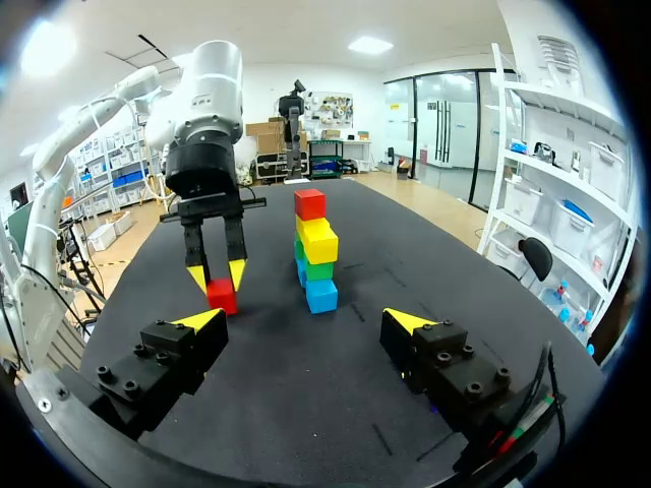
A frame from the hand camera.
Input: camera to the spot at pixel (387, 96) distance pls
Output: 414.1 centimeters
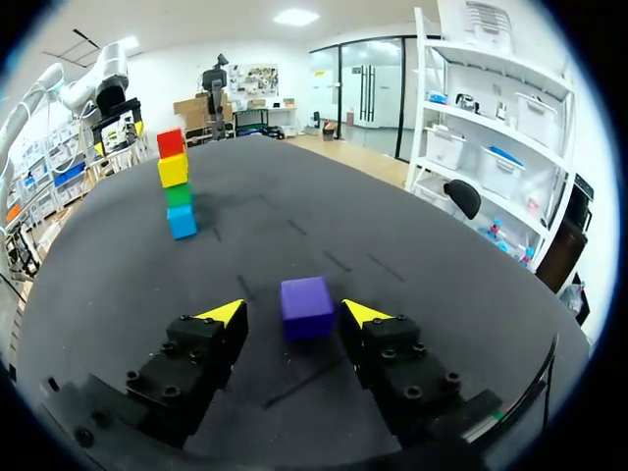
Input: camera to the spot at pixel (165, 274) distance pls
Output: 16.7 centimeters
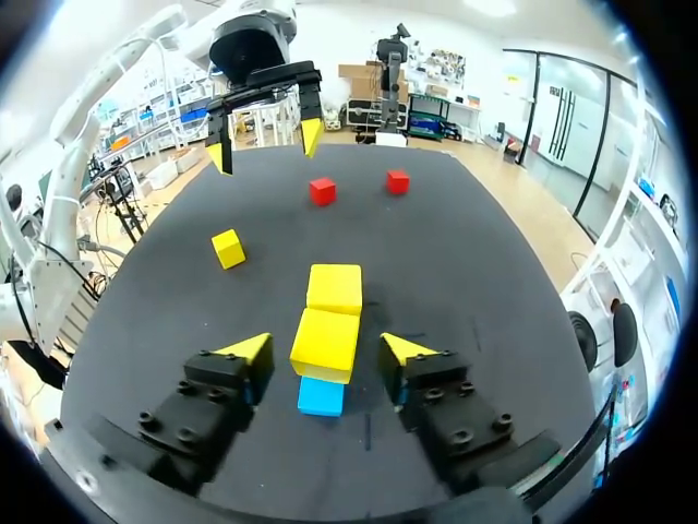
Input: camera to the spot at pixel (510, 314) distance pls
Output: 20.1 centimeters
